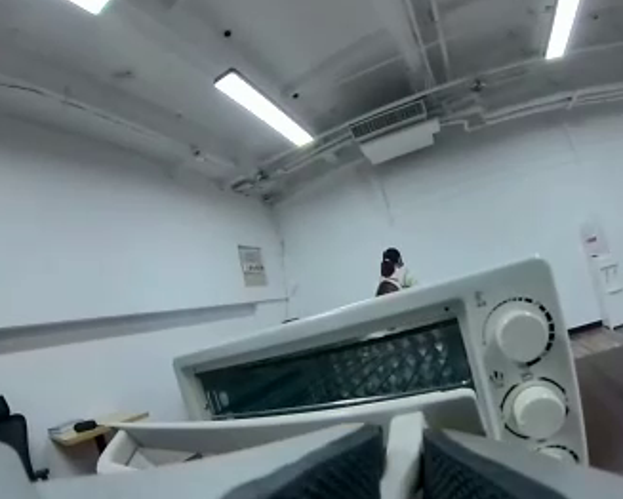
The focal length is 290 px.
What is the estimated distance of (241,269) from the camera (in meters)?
3.812

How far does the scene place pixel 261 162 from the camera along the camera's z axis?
13.079ft

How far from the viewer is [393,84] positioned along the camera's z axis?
10.596 feet

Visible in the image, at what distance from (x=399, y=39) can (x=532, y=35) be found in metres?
1.727

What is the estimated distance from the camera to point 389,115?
3086 mm

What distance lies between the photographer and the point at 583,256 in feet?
8.011

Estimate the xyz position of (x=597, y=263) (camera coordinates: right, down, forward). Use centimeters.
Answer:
(324.9, 6.0, 226.3)

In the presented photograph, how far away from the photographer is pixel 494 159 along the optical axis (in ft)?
10.404

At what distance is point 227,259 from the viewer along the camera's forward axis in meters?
3.664

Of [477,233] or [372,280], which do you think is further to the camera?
[372,280]

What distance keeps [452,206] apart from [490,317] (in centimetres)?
366.9

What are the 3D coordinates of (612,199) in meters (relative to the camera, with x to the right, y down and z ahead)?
(3.587, -0.798, 2.296)

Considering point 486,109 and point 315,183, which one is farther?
point 315,183

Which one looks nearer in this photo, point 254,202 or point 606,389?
point 606,389

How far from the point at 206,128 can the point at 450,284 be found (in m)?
3.656

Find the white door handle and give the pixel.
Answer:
(399,467)

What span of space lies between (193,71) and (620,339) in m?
4.844

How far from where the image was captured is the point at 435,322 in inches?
8.23
